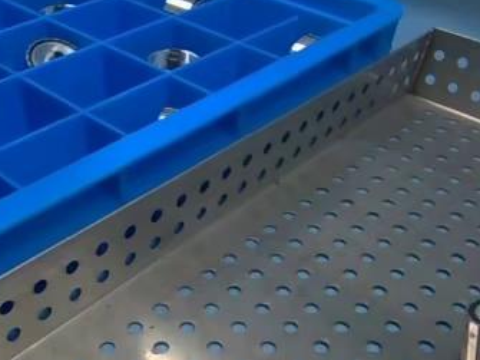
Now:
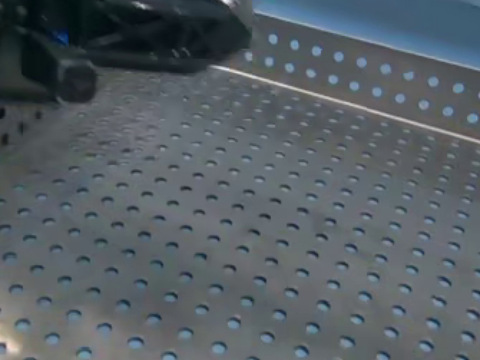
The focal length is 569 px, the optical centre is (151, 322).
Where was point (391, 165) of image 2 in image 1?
out of view
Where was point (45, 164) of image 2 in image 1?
[280, 219]
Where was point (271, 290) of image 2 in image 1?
out of view
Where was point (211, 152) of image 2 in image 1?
[472, 231]
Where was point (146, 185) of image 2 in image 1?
[395, 262]
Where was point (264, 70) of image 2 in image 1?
out of view
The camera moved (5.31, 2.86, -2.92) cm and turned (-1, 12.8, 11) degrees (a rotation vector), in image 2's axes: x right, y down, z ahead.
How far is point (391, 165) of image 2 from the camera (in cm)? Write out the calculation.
Match in image 1: out of view, so can't triangulate
Estimated depth ≈ 37.7 cm
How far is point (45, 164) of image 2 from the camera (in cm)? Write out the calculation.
Match in image 1: (280, 219)
Lens distortion: small
With the camera's turn undone = (280, 219) rotated by (1, -12.8, -11) degrees = (129, 201)
Disparity in x = 129 − 45 = 84 px
Pixels from centre = 129 − 151 = -22 px
Depth = (focal length × move right − pixels from centre × move ahead) ÷ disparity = (569 × 5.31 − (-22) × (-2.92)) ÷ 84 = (3021.39 − 64.24) ÷ 84 = 2957.15 ÷ 84 = 35.2 cm
